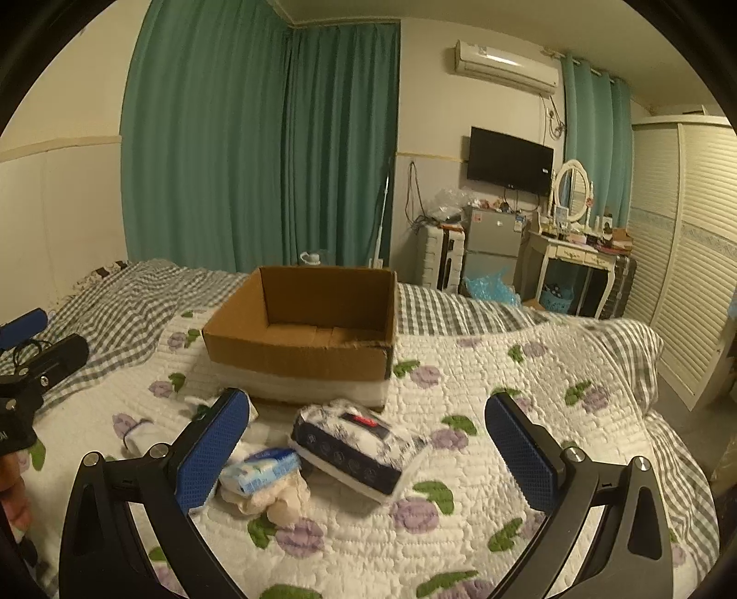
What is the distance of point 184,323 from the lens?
1.475 feet

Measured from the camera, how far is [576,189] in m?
1.724

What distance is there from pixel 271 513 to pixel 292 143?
2.368m

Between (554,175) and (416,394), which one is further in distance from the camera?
(554,175)

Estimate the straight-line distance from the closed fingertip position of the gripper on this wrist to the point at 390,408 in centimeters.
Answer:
24.0

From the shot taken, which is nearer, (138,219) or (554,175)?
(138,219)

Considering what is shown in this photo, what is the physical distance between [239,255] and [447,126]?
5.835 feet

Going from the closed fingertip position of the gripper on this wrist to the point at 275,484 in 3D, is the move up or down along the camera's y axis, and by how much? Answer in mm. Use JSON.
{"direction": "down", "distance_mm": 116}

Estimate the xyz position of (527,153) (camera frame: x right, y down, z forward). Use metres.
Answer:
(1.246, -1.210, 1.708)

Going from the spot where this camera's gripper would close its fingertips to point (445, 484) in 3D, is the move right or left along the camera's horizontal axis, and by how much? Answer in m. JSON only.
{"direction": "right", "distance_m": 0.079}

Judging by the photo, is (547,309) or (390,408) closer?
(390,408)

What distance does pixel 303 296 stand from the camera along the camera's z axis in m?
0.453

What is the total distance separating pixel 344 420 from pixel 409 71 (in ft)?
8.042

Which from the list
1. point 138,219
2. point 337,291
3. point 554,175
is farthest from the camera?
point 554,175

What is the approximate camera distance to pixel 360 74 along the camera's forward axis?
5.619ft

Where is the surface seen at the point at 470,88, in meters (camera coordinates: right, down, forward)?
(0.809, -1.729, 1.618)

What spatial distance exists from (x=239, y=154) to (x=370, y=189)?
1058 millimetres

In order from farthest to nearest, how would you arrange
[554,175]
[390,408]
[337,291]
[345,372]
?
[554,175] → [337,291] → [390,408] → [345,372]

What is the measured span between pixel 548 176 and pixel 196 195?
2419mm

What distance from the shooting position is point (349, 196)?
6.967 feet

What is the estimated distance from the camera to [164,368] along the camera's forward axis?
37.6 centimetres

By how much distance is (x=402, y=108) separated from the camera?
1788mm

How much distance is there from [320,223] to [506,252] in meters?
1.469

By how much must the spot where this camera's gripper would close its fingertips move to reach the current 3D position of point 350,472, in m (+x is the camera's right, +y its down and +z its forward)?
(-0.015, 0.101, 0.082)

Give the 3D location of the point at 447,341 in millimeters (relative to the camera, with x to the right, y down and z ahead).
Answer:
(135, 54, 465)

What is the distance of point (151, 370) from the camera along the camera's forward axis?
363 mm

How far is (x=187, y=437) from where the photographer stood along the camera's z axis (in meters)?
0.067
